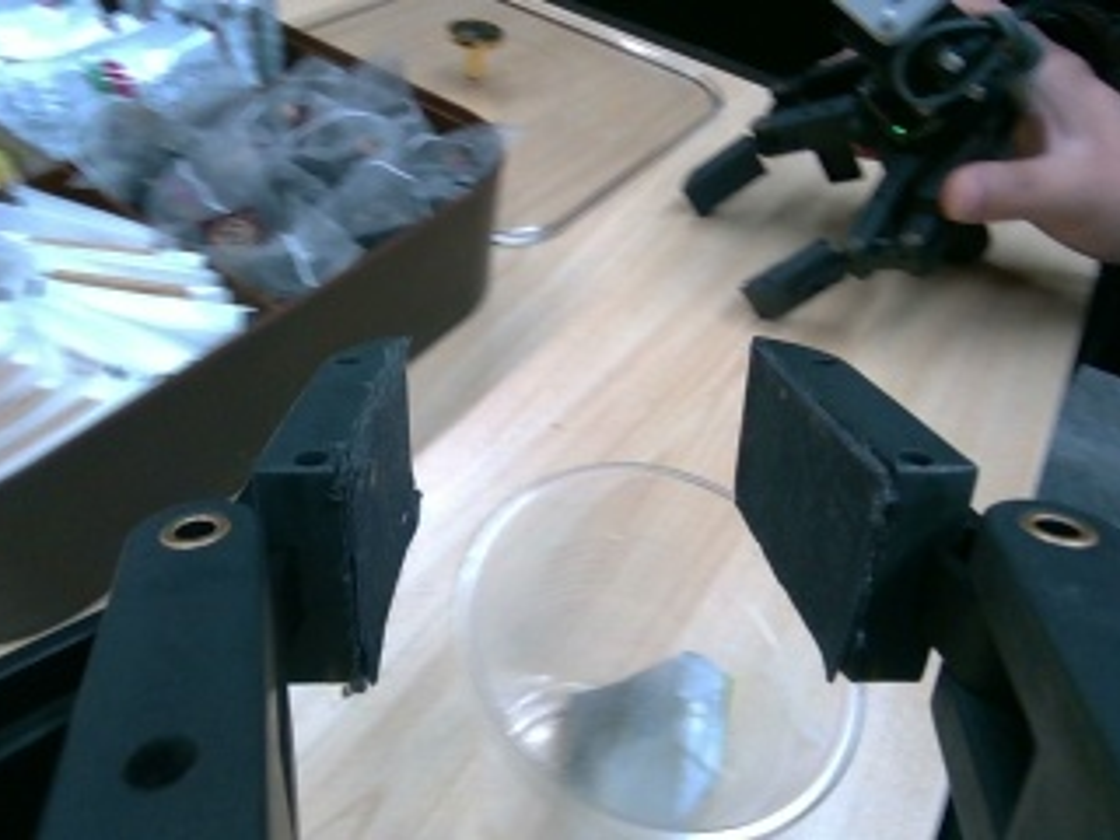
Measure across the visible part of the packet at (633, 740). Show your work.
True span ~ 4.6 cm
Endpoints: (558, 740), (722, 740)
Span in pixels = 722 - 558 = 164 px
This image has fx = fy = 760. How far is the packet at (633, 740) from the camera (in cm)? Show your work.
Distance = focal length * true span / span in pixels = 760 * 4.6 / 164 = 21.3 cm
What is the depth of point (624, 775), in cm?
20.3
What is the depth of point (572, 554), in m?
0.251
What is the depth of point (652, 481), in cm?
27.6
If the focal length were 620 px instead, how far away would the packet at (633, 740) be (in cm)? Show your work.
Distance = focal length * true span / span in pixels = 620 * 4.6 / 164 = 17.4 cm
